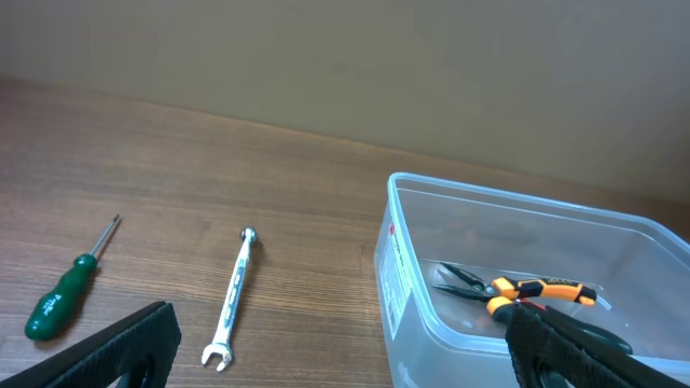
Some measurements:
fingertips nearer the green screwdriver or the wrench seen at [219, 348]: the wrench
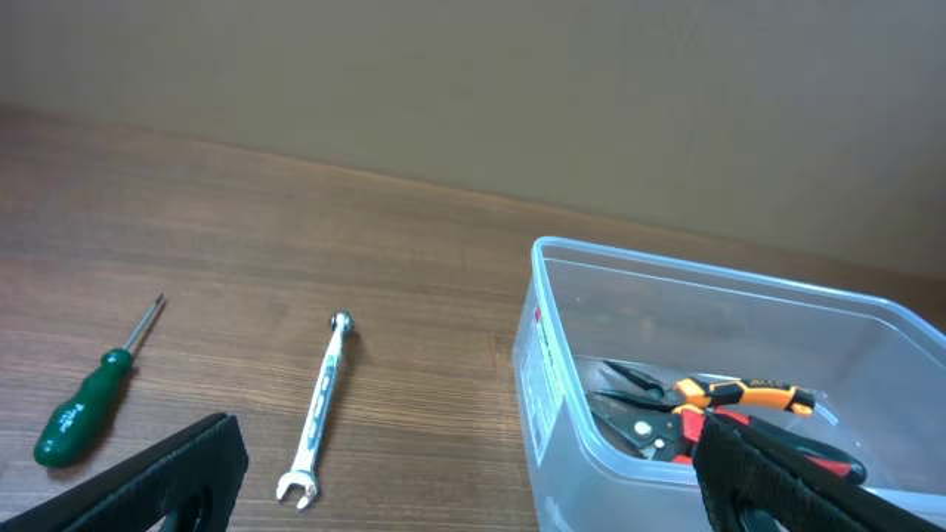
fingertips nearer the green screwdriver or the wrench: the wrench
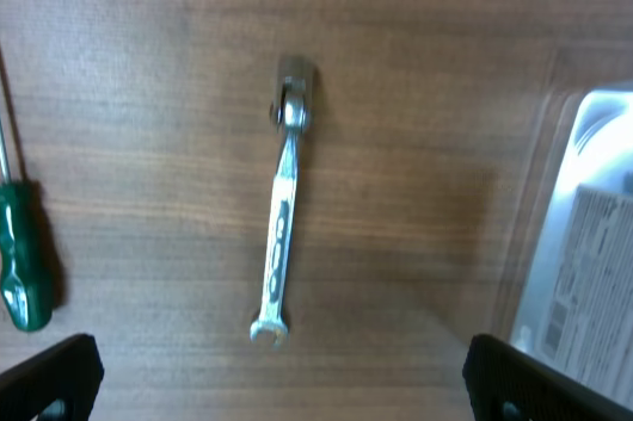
fingertips nearer the slim silver wrench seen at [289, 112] or the green screwdriver: the slim silver wrench
